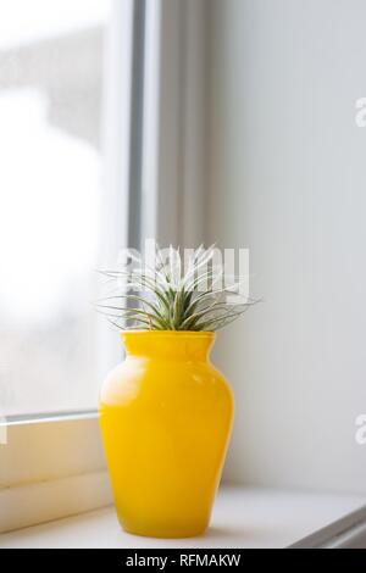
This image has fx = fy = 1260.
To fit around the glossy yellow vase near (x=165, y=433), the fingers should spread 9.5 cm.
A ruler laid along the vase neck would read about 6.7 cm.
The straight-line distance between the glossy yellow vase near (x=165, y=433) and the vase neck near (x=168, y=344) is 6.9 cm.
